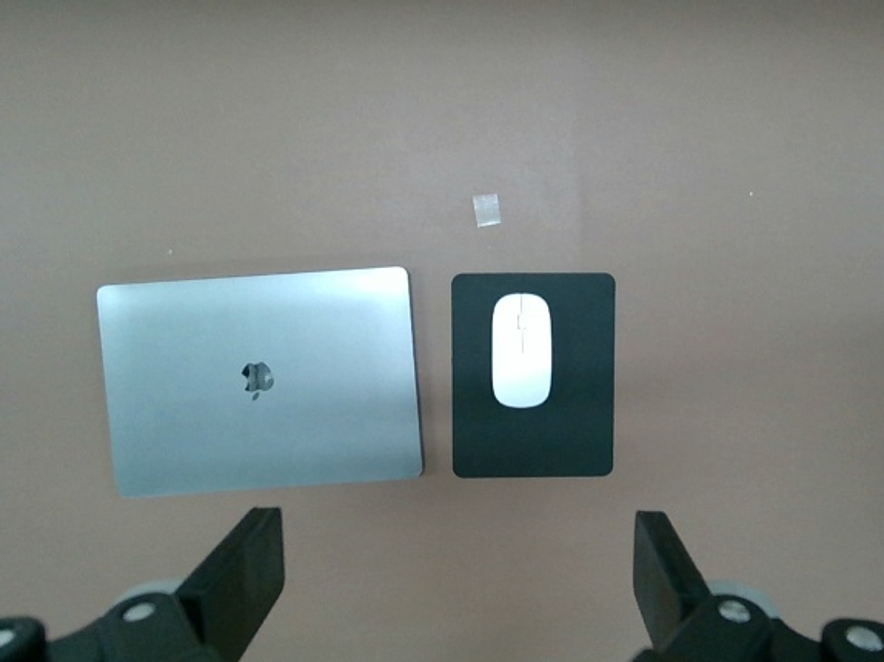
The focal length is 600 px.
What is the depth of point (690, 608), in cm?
11.1
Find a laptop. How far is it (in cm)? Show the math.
Position in the image: (265, 381)
Edges: (106, 391), (415, 371)
Size in pixels = sqrt((415 - 106)^2 + (391 - 371)^2) = 310 px
Physical size ≈ 30.6 cm
Depth = focal length * physical size / size in pixels = 600 * 30.6 / 310 = 59.2 cm
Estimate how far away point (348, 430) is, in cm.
59.0
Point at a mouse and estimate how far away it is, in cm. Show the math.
Position in the image: (521, 316)
Edges: (522, 293), (522, 407)
Size in pixels = 407 - 293 = 114 px
Physical size ≈ 11.5 cm
Depth = focal length * physical size / size in pixels = 600 * 11.5 / 114 = 60.5 cm
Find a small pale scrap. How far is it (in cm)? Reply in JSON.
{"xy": [484, 203], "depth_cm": 59.2}
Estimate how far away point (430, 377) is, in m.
0.600
